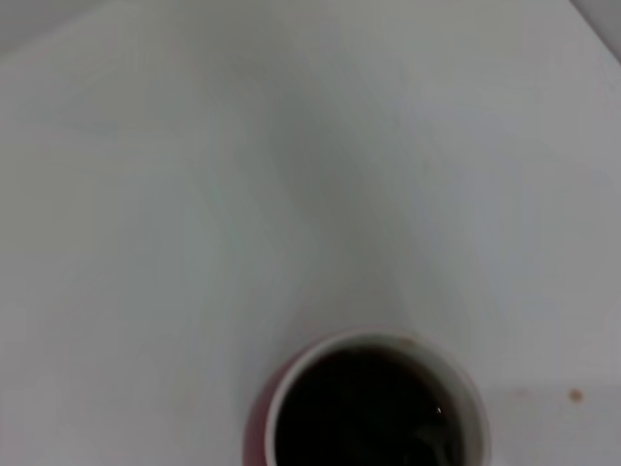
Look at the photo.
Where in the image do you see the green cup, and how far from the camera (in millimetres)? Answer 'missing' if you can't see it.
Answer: missing
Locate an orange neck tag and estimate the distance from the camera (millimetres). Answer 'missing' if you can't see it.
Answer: missing
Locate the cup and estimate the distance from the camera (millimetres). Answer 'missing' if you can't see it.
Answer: column 369, row 416, 293 millimeters
